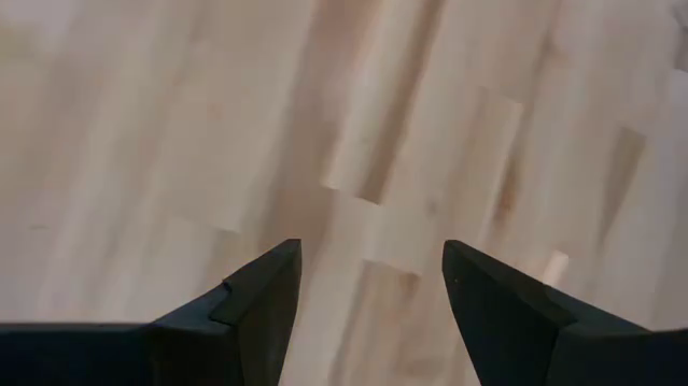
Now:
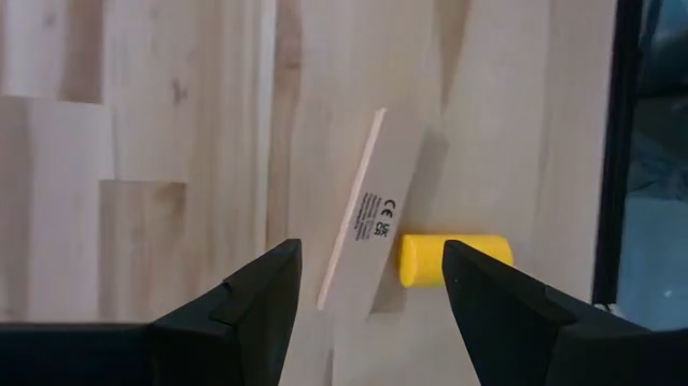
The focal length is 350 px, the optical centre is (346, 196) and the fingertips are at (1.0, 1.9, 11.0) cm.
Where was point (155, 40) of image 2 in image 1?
[425, 166]
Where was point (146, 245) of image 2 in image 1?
[380, 317]
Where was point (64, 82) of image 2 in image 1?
[361, 185]
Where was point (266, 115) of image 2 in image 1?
[482, 238]
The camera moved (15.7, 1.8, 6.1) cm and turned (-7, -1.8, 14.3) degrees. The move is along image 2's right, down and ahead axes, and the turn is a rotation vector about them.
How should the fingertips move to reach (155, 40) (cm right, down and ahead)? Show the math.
Same point in image 1: (425, 166)
Lens distortion: small
Corrected for the turn = (425, 166) rotated by (7, 1.8, -14.3) degrees = (423, 102)
Shift in x = 423 - 155 = 268 px
Pixels from centre = 423 - 346 = 77 px
Depth = (focal length × move right - pixels from centre × move ahead) / shift = (350 × 15.7 - 77 × 6.1) / 268 = (5495 - 469.7) / 268 = 5025.3 / 268 = 18.8 cm
Right of the camera ≈ -10.4 cm
Down from the camera ≈ -8.5 cm
Offset = (right, down, depth) - fingertips = (-10.4, -8.5, 18.8) - (1.0, 1.9, 11.0) = (-11.4, -10.4, 7.8) cm
Is that point where the fingertips would close? no
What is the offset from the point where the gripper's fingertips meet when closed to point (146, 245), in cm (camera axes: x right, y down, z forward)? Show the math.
Same point in image 1: (380, 317)
Lens distortion: small
Corrected for the turn = (380, 317) rotated by (7, 1.8, -14.3) degrees = (413, 259)
Shift in x = 413 - 146 = 267 px
Pixels from centre = 413 - 346 = 67 px
Depth = (focal length × move right - pixels from centre × move ahead) / shift = (350 × 15.7 - 67 × 6.1) / 267 = (5495 - 408.7) / 267 = 5086.3 / 267 = 19.0 cm
Right of the camera = (x - centre x) × depth / focal length = (146 - 346) × 19.0 / 350 = -10.9 cm
Down from the camera = (y - centre y) × depth / focal length = (245 - 196) × 19.0 / 350 = 2.7 cm
Offset = (right, down, depth) - fingertips = (-10.9, 2.7, 19.0) - (1.0, 1.9, 11.0) = (-11.9, 0.8, 8.0) cm
Is that point where the fingertips would close? no
